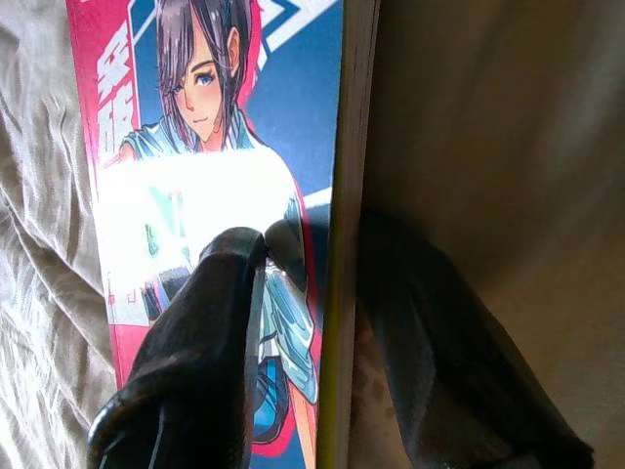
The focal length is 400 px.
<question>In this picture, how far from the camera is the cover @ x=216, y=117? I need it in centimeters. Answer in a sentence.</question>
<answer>In this image, the depth of the cover @ x=216, y=117 is roughly 11.1 centimeters.</answer>
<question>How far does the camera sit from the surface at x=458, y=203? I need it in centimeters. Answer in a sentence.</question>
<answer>Measured from the camera, the surface at x=458, y=203 is 8.5 centimeters away.</answer>
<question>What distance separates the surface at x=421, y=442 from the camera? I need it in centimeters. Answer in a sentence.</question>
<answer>The distance from the camera to the surface at x=421, y=442 is 6.6 centimeters.</answer>
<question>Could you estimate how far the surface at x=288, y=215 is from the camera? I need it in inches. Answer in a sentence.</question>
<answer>The depth of the surface at x=288, y=215 is 3.7 inches.</answer>
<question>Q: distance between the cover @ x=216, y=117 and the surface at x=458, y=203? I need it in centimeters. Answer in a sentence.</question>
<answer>A string stretched from the cover @ x=216, y=117 to the surface at x=458, y=203 would measure 7.0 centimeters.</answer>
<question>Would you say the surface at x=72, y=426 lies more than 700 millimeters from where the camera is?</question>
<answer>No</answer>
